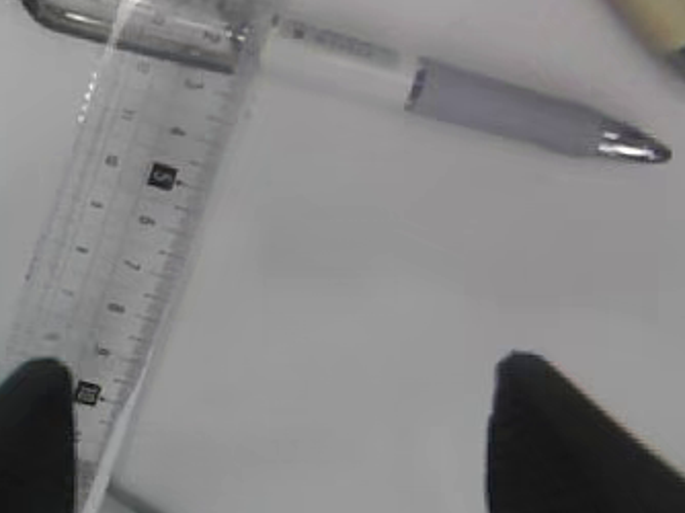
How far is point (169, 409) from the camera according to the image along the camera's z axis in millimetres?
227

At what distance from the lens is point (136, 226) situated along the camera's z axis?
21.1 cm

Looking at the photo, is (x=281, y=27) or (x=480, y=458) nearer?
(x=281, y=27)

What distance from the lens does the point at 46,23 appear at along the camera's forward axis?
19.4cm

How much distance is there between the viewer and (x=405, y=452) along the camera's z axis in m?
0.23

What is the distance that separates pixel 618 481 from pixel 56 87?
0.485 ft

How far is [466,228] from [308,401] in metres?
0.05

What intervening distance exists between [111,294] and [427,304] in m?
0.07

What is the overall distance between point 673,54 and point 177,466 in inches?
5.41

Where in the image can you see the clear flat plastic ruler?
[144, 243]

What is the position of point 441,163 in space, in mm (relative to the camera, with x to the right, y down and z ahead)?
(21, -20, 214)

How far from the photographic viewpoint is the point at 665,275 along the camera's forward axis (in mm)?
226

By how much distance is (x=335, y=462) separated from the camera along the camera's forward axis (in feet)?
0.77

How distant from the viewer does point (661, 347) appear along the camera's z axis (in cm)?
23.1

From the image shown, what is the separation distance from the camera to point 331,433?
0.759 feet

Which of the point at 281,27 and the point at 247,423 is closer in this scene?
the point at 281,27

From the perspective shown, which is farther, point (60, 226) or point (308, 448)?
point (308, 448)

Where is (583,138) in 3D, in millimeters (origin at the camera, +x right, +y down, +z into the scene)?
(48, -24, 205)
